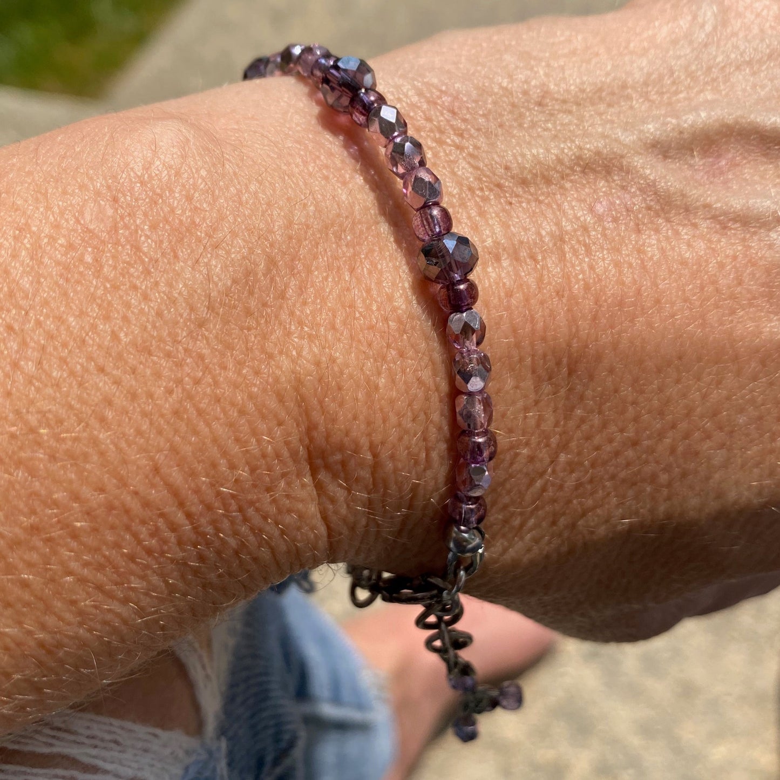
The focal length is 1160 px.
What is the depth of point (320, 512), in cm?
11.7
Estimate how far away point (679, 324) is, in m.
0.12
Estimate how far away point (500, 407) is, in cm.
12.0
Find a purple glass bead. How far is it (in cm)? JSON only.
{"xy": [448, 258], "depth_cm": 11.3}
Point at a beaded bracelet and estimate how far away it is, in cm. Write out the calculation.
Position in the image: (468, 371)
Opposite edges: (365, 62), (473, 736)
Apparent span = sqrt((473 - 365)^2 + (736 - 62)^2) = 683 px
Actual span: about 6.9 cm
Distance = focal length * actual span / apparent span = 1160 * 6.9 / 683 = 11.7 cm
